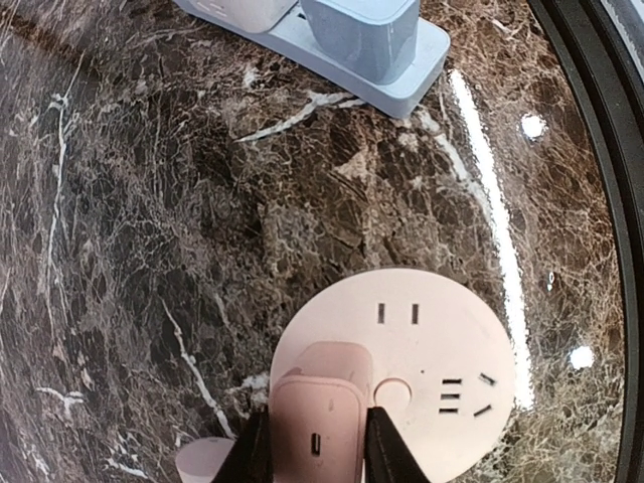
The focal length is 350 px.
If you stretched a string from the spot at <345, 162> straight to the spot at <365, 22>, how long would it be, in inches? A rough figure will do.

approximately 3in

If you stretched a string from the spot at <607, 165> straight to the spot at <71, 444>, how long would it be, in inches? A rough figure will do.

approximately 16in

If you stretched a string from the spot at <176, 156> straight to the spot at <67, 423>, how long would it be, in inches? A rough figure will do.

approximately 9in

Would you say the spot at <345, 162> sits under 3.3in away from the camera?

no

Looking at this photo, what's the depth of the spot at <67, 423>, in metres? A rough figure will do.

approximately 0.20m

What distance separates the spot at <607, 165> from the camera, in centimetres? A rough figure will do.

approximately 13cm

